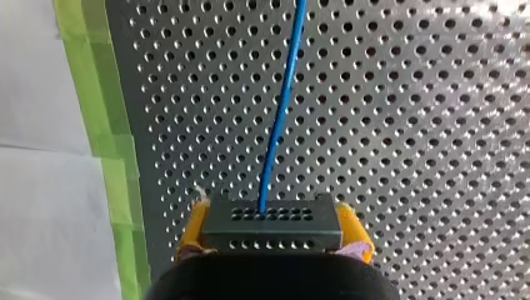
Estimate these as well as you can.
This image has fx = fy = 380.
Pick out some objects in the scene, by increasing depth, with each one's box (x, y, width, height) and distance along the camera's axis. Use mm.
green tape: [55, 0, 95, 300], 350 mm
white paper sheet: [0, 0, 90, 155], 394 mm
white paper sheet: [0, 149, 121, 151], 471 mm

